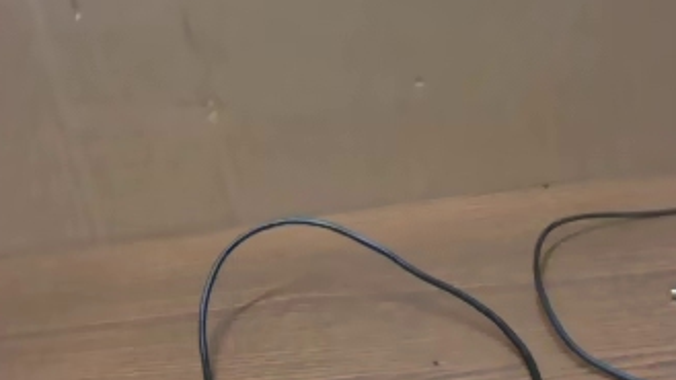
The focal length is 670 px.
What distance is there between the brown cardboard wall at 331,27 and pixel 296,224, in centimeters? approx 18.2 cm
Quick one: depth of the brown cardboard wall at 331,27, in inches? Roughly 23.0 in from the viewpoint.
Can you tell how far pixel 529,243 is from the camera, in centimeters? Looks like 52.6 cm.
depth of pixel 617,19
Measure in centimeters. It's 56.0 cm away.
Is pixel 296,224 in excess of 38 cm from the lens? Yes
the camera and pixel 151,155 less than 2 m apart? Yes
